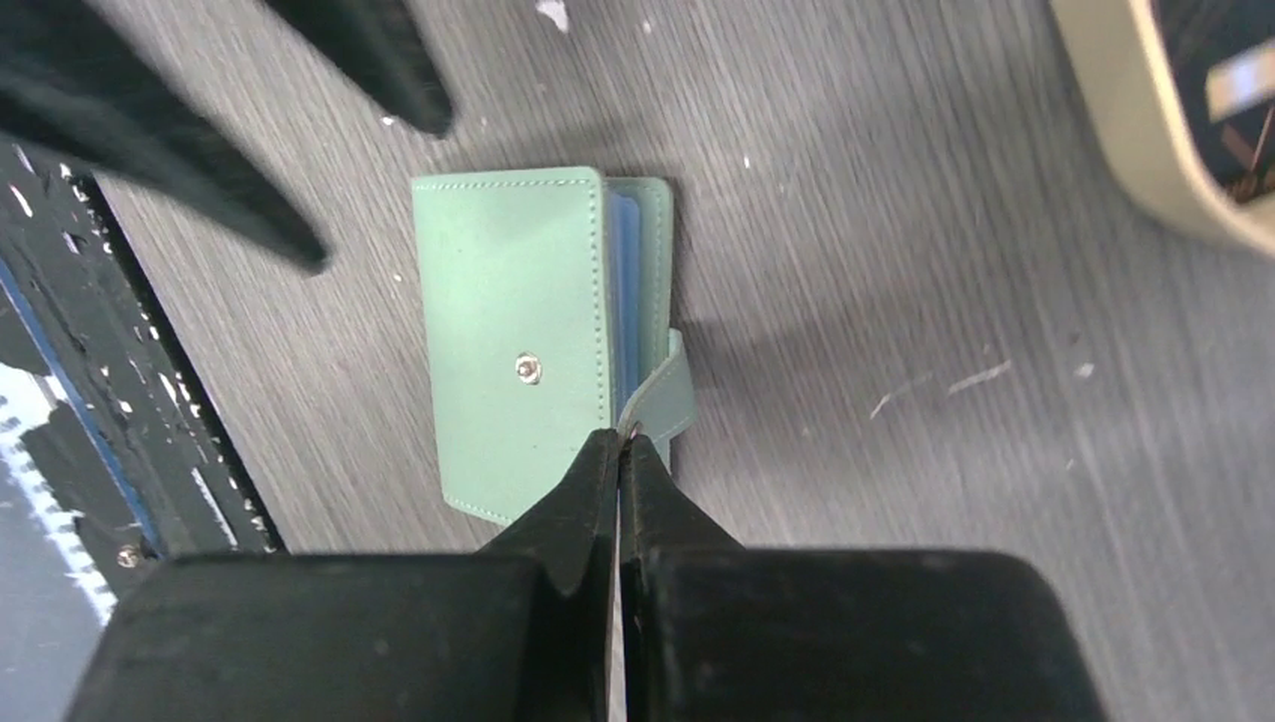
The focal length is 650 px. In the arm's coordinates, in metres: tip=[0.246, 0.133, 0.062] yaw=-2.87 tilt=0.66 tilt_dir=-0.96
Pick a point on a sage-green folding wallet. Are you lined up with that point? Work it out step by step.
Sage-green folding wallet: at (546, 241)
Going straight down, the gripper lands at: (664, 384)
Gap right in the image ≈ -0.025 m
Gap up in the image ≈ 0.045 m
Image right, in the arm's axes = (cos(yaw), sin(yaw)) = (cos(-2.87), sin(-2.87)) = (-0.963, -0.268)
Image up, in the arm's axes = (-sin(yaw), cos(yaw)) = (0.268, -0.963)
Move = gap right * image right + gap up * image up = -0.025 * (-0.963, -0.268) + 0.045 * (0.268, -0.963) = (0.036, -0.037) m
Target = tip + move = (0.246, 0.133) + (0.036, -0.037) = (0.282, 0.096) m
Length of the move = sqrt(0.036^2 + (-0.037)^2) = 0.052 m
Lined up (within 0.02 m)? 0.052 >= 0.02, so no
